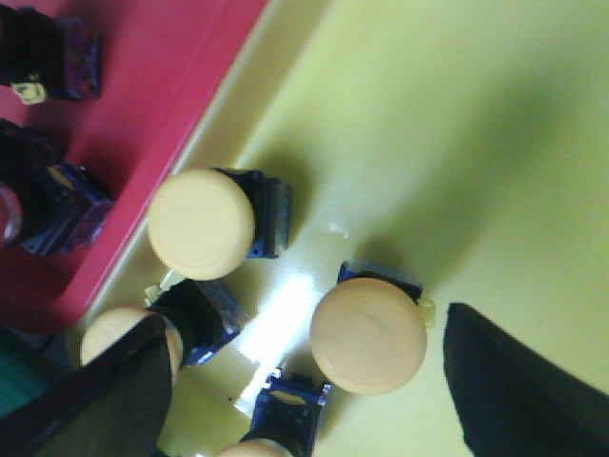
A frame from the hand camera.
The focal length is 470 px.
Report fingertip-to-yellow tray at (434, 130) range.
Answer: Distance is 0.135 metres.
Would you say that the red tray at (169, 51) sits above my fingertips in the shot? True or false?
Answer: True.
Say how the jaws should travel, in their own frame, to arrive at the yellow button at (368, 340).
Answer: The gripper should go 0.020 metres right, 0.027 metres down and 0.042 metres forward.
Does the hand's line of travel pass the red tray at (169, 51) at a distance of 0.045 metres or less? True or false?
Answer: False.
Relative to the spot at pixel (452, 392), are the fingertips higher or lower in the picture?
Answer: The fingertips are higher in the picture.
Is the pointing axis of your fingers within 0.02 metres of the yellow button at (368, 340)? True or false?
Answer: False.
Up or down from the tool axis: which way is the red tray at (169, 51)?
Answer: To aim directly at the red tray at (169, 51), the end effector must shift, in its own frame, up.
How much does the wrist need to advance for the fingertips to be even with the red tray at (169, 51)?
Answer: 0.153 metres forward.
